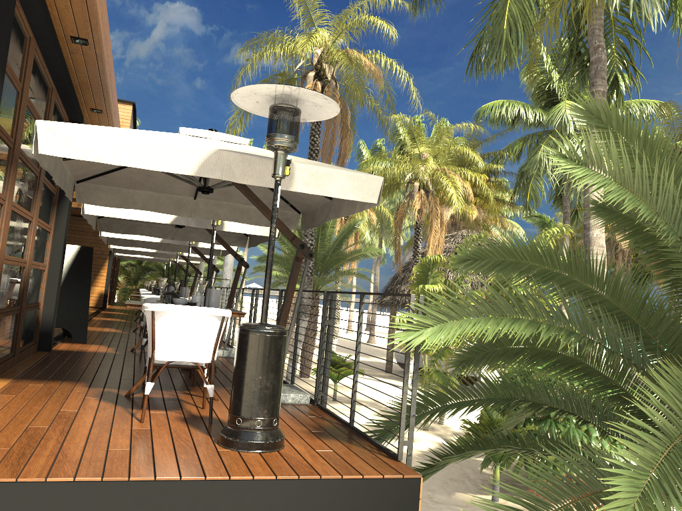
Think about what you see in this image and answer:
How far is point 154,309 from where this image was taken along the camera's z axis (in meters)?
3.93

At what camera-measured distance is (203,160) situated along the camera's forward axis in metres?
4.04

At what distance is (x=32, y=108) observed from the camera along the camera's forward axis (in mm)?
5184

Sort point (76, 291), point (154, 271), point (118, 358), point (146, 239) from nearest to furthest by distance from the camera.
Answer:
point (118, 358) < point (76, 291) < point (146, 239) < point (154, 271)

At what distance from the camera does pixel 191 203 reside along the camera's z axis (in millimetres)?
6332

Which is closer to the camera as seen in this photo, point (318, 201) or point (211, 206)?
point (318, 201)

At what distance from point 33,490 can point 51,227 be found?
5068 mm

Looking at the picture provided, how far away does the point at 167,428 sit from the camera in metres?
3.80

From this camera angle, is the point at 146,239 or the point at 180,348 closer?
the point at 180,348

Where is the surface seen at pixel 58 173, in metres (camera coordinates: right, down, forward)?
(-2.34, -0.59, 4.89)

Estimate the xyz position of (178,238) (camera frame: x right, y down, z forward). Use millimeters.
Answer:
(-2631, -92, 9541)

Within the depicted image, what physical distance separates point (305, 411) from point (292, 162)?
2.02 metres

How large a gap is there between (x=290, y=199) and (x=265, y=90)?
2691 millimetres

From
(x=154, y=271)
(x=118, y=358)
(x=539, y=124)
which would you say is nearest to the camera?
(x=118, y=358)

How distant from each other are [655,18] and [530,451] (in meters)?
9.06

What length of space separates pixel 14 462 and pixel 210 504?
0.95 meters

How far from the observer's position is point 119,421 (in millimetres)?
3859

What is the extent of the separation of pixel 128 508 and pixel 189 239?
7.12 m

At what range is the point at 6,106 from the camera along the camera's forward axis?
434 centimetres

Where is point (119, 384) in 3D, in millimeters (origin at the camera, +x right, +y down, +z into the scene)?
(-2003, 1268, 5342)

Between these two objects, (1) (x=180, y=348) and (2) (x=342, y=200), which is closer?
(1) (x=180, y=348)

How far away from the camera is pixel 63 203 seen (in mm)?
7227

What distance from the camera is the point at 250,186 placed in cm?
611
